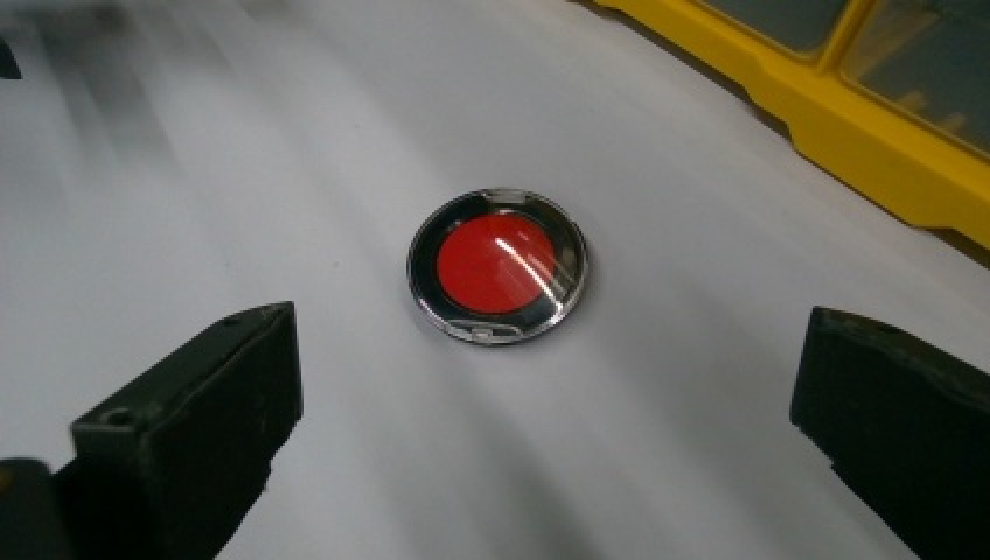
The distance between the camera and the compact at pixel x=496, y=267 comes out to 17.5 cm.
The width of the compact at pixel x=496, y=267 is 6.2 cm.
